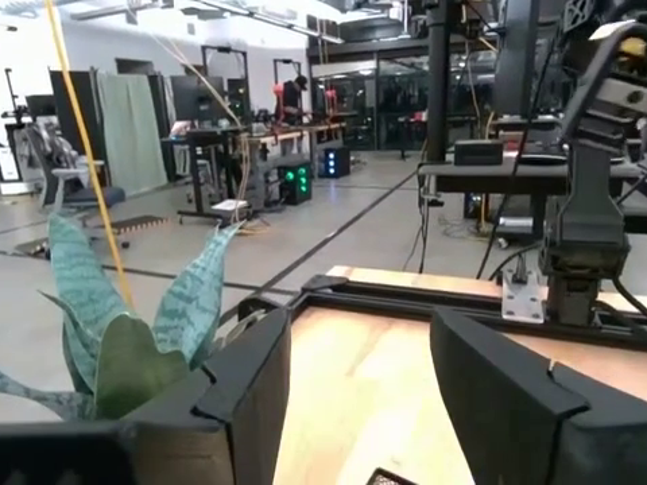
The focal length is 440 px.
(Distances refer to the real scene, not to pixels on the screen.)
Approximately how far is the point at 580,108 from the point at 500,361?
189 mm

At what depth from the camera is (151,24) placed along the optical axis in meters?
5.470

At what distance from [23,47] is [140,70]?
130.9 cm

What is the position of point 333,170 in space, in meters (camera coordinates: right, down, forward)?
(0.135, -0.966, 5.889)

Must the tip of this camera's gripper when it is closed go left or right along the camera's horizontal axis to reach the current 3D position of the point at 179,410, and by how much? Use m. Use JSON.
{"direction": "left", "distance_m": 0.028}

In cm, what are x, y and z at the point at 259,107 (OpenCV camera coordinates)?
(-80.6, -170.3, 549.5)

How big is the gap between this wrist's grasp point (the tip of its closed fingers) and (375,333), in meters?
0.487

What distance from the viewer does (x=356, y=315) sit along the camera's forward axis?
631 millimetres

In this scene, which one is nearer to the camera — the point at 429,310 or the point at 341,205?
the point at 429,310

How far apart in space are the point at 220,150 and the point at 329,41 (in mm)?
2166

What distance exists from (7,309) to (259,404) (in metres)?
3.172

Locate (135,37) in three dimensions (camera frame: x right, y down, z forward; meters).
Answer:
(-2.422, -2.647, 5.574)

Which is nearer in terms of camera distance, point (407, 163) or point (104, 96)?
point (104, 96)

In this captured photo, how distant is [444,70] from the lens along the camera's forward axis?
1038mm

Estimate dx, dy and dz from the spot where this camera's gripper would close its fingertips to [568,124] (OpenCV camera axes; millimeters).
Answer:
(113, -79, 109)

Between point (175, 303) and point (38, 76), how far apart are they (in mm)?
6309

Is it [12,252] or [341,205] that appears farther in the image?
[341,205]

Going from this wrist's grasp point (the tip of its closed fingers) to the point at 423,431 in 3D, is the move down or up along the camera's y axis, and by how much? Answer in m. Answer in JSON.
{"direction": "down", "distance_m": 0.157}

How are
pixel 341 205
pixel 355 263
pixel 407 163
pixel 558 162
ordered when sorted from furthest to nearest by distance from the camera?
pixel 407 163 > pixel 341 205 > pixel 355 263 > pixel 558 162

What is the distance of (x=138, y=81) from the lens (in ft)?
18.057

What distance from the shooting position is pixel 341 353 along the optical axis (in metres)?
0.538

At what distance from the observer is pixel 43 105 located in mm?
5050

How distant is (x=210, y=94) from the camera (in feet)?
14.043

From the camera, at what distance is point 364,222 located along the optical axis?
413.1cm

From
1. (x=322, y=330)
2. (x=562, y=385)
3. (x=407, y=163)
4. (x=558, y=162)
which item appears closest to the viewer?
(x=562, y=385)

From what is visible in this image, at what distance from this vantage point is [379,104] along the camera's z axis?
5.635m

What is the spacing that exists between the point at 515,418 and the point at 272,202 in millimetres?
4910
